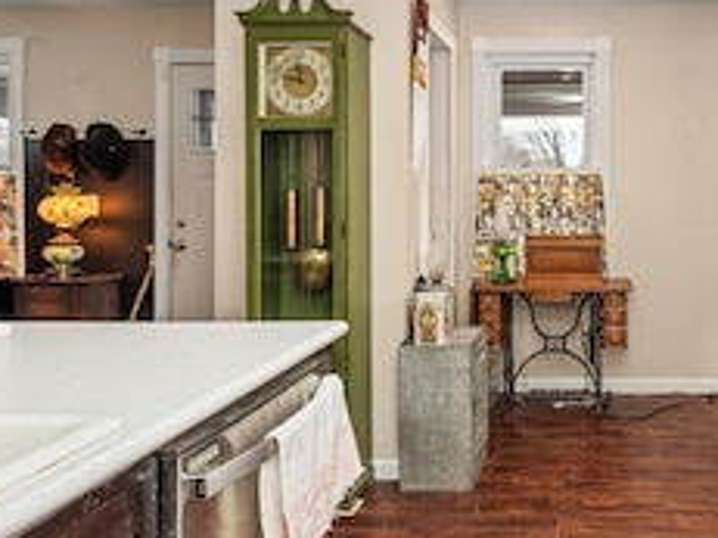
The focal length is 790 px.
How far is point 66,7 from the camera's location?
17.9ft

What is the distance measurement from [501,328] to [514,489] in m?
1.44

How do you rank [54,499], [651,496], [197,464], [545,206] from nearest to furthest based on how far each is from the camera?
[54,499] → [197,464] → [651,496] → [545,206]

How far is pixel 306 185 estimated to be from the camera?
3509 millimetres

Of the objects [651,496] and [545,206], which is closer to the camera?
[651,496]

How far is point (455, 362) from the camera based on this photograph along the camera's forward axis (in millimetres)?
3359

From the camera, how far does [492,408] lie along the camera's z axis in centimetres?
445

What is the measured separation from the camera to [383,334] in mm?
3550

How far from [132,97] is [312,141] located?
7.63ft

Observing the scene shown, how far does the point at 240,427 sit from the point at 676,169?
365cm

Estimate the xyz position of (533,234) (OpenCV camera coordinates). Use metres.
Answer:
(1.06, -0.20, 4.63)

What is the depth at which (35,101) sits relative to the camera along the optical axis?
18.3 feet

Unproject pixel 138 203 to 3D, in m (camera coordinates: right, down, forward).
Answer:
(-1.24, -0.42, 5.39)

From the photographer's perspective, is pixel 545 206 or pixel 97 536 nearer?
pixel 97 536

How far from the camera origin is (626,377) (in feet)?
14.9

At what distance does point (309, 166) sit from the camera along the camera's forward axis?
11.5 ft

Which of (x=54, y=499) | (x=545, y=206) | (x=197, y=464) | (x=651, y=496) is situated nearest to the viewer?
(x=54, y=499)

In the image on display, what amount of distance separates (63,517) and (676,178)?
159 inches

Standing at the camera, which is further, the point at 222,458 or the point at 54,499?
the point at 222,458

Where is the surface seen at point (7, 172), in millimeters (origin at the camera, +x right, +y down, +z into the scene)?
(-2021, -626, 5622)

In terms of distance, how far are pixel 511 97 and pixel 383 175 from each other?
155cm

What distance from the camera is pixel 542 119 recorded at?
4.62m

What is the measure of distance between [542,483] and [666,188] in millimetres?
2054
